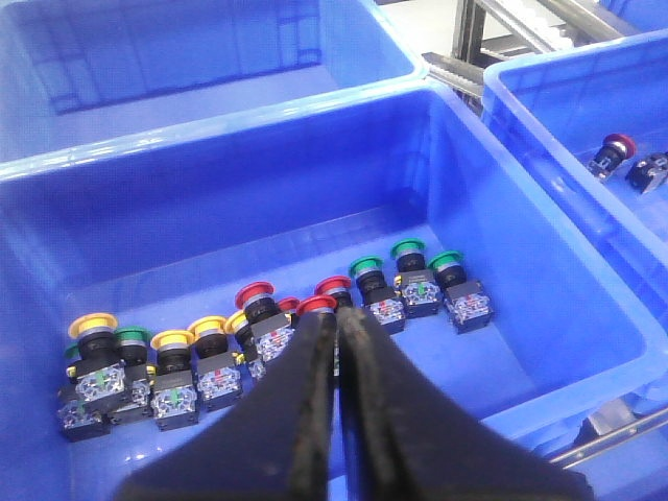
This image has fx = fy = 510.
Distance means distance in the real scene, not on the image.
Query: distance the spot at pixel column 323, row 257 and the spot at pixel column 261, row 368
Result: 156 mm.
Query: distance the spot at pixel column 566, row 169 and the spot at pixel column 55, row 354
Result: 472 mm.
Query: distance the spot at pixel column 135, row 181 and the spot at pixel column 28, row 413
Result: 200 mm.
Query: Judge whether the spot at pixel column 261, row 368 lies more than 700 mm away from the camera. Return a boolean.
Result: False
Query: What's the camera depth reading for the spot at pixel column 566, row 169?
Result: 431 mm.
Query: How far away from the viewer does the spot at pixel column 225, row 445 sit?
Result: 65 mm.
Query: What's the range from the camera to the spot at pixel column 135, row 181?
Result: 457 mm.
